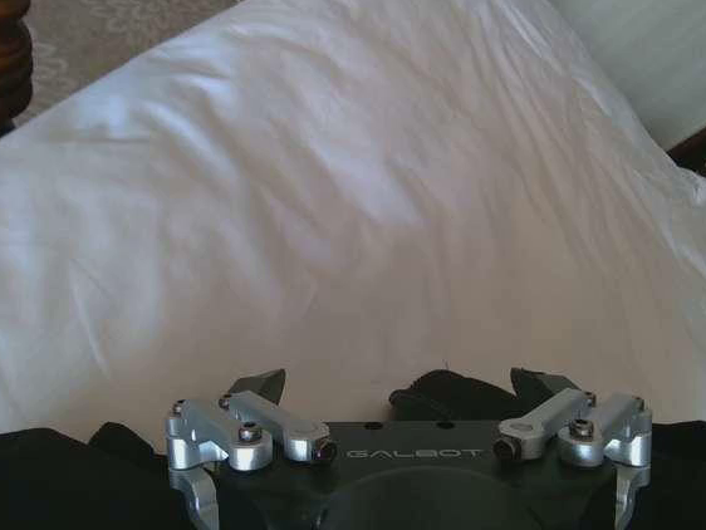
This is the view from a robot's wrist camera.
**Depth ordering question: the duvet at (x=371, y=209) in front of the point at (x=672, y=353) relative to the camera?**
yes

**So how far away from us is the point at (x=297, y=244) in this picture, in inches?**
About 11.9 in from the camera.

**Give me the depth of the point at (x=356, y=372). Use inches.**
Maybe 11.3 in.

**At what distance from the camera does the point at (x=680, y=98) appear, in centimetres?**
It's roughly 304.1 cm from the lens.

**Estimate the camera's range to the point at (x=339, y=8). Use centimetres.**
The point at (x=339, y=8) sits about 49.1 cm away.

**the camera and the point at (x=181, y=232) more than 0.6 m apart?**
no

